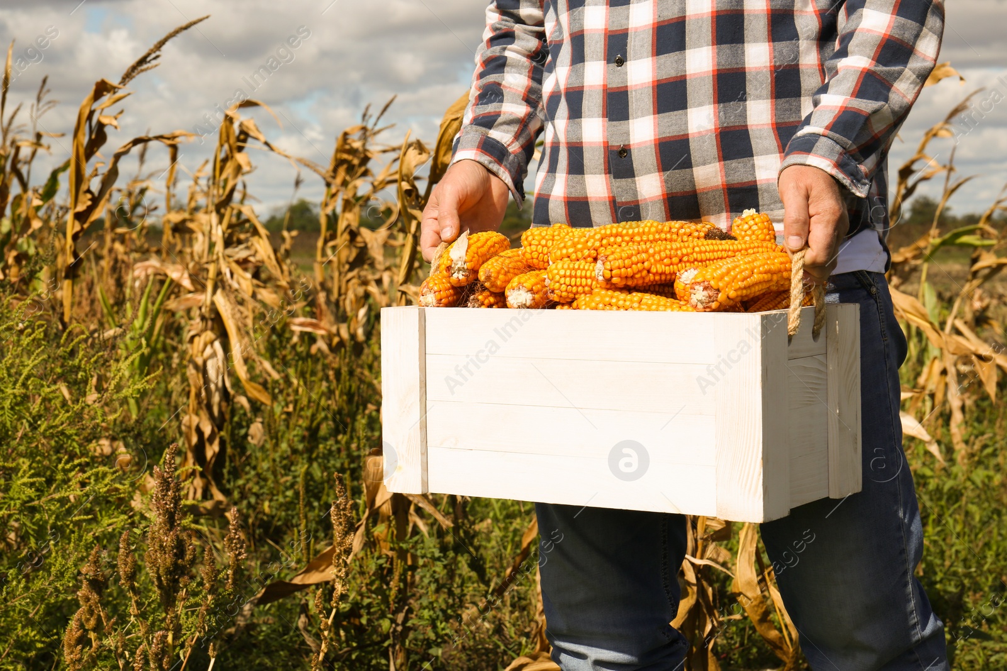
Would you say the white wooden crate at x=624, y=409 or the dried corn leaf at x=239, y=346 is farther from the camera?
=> the dried corn leaf
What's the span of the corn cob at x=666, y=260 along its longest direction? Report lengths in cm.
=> 19.4 cm
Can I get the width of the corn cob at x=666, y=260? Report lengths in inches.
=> 1.6 in
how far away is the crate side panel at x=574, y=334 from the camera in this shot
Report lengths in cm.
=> 126.3 cm
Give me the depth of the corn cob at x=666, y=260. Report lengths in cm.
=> 131.4 cm
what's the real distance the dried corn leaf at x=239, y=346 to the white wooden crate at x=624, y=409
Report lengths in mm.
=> 1308 mm
